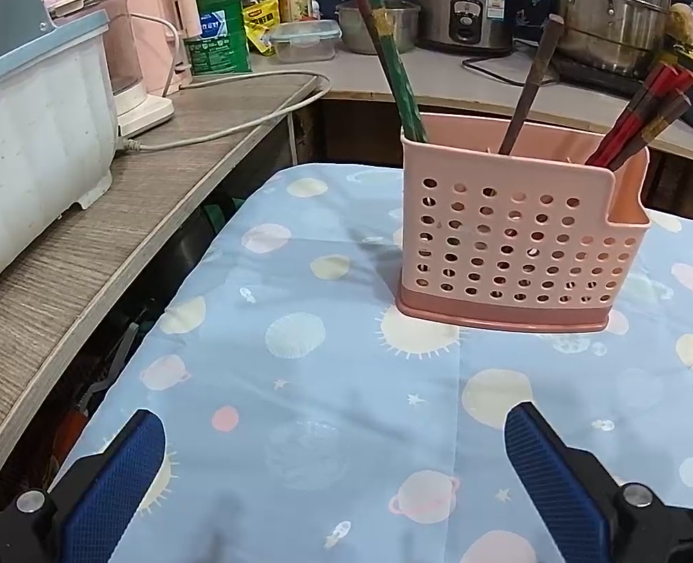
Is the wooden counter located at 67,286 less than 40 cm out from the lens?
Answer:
yes
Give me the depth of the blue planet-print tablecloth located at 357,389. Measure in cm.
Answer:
approximately 28.7 cm
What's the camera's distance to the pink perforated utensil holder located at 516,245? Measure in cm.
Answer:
approximately 27.0 cm
